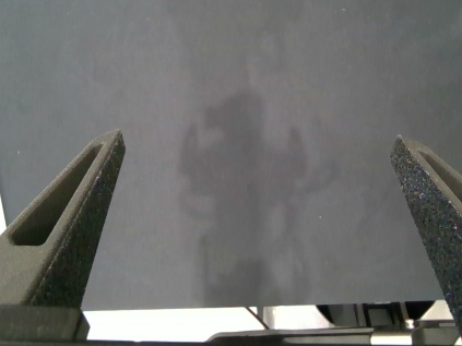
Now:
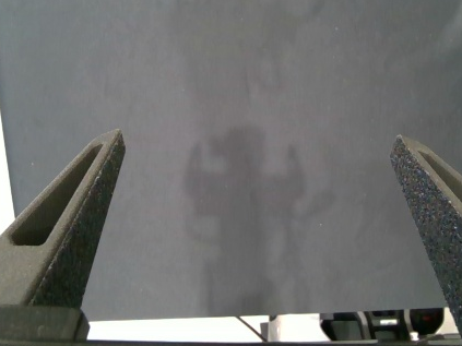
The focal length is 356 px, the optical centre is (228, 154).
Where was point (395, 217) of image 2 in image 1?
[398, 211]
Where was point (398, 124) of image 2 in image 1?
[405, 114]
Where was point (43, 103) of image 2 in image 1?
[27, 87]
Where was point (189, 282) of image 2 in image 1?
[184, 273]
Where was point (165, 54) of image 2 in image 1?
[158, 35]
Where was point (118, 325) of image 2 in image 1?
[112, 315]
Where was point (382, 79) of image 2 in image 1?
[391, 65]
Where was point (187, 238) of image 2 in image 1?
[182, 230]
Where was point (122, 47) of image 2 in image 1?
[111, 27]
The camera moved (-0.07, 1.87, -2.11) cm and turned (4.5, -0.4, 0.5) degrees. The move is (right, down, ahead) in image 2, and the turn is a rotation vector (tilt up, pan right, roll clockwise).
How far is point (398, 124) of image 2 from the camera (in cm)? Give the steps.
Same point in image 1: (405, 114)
Lens distortion: small
Corrected for the turn = (405, 114) rotated by (-4.5, 0.4, -0.5) degrees = (407, 140)
Shift in y = 140 − 124 = 16 px
Pixels from centre = 140 − 154 = -14 px
Depth = (focal length × move down − pixels from centre × move ahead) / shift = (356 × 1.87 − (-14) × (-2.11)) / 16 = (665.72 − 29.54) / 16 = 636.18 / 16 = 39.8 cm
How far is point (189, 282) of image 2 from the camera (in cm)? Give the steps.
Same point in image 1: (184, 273)
Lens distortion: small
Corrected for the turn = (184, 273) rotated by (-4.5, 0.4, -0.5) degrees = (186, 305)
Shift in y = 305 − 282 = 23 px
Pixels from centre = 305 − 154 = 151 px
Depth = (focal length × move down − pixels from centre × move ahead) / shift = (356 × 1.87 − 151 × (-2.11)) / 23 = (665.72 − (-318.61)) / 23 = 984.33 / 23 = 42.8 cm
